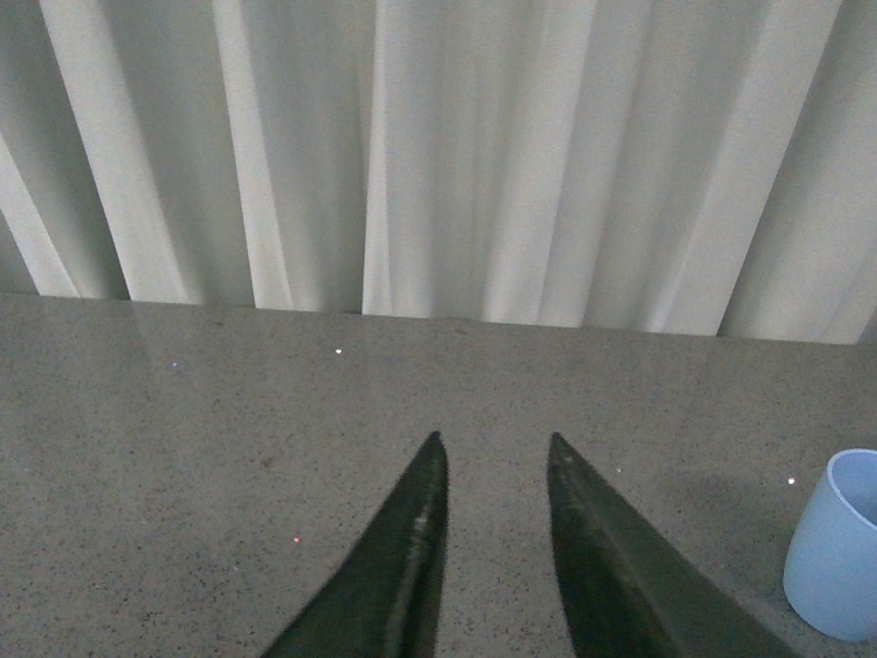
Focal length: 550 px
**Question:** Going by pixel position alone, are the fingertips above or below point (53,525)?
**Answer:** Above

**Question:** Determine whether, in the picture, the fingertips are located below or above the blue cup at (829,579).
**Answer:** Above

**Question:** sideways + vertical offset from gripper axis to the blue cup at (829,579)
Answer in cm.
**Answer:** 22.8 cm right; 22.0 cm down

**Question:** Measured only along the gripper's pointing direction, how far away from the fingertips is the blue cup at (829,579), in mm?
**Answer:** About 132 mm

